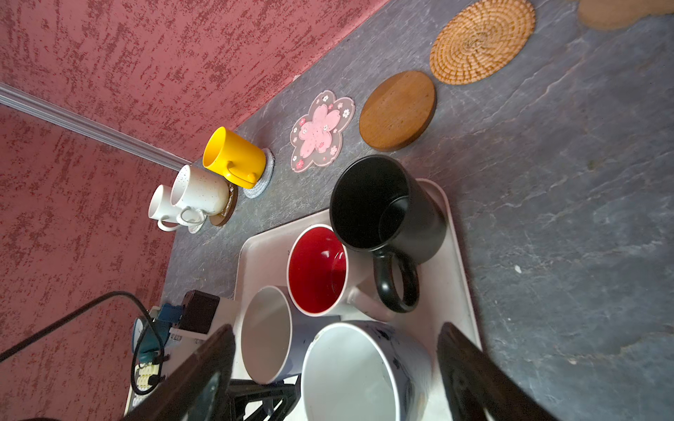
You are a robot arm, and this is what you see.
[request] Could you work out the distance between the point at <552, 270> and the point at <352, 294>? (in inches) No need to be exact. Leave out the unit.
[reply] 6
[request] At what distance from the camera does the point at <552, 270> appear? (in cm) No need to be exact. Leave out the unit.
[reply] 19
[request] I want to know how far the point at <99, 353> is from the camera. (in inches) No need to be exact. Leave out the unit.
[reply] 24
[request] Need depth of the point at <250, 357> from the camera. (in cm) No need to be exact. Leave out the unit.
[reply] 25
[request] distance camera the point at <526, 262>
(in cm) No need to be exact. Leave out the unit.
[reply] 20
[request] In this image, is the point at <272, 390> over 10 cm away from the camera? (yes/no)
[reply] yes
